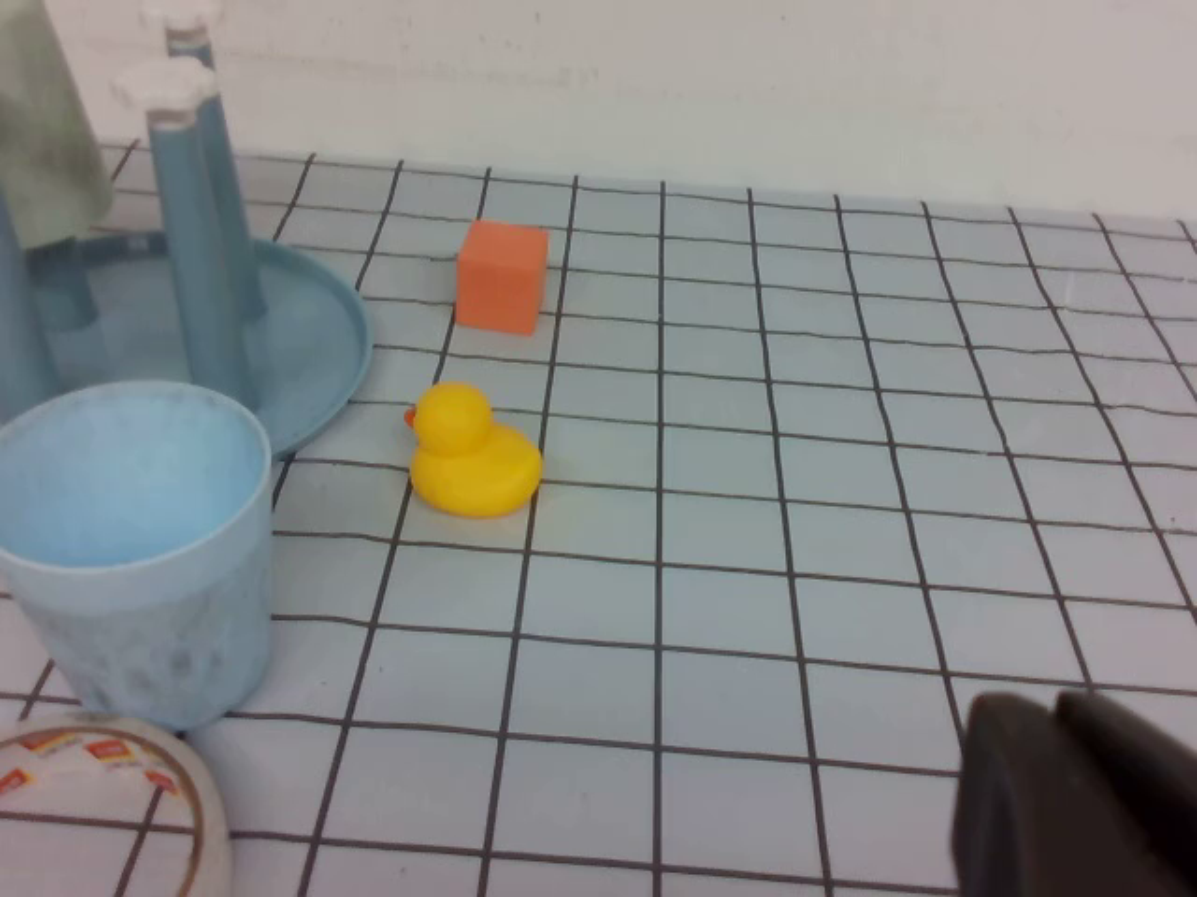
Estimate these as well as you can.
Operator: farther from camera: the orange block or the light sky-blue cup?
Robot: orange block
Operator: narrower than 3 inches, the orange block? Return a boolean.
Robot: True
Operator: Can you tell whether the yellow duck is broader than 0.8 inches? Return a boolean.
Robot: True
Operator: Give me the range from the camera to the yellow duck. I need it in inches. No need to be exact.
Robot: 15
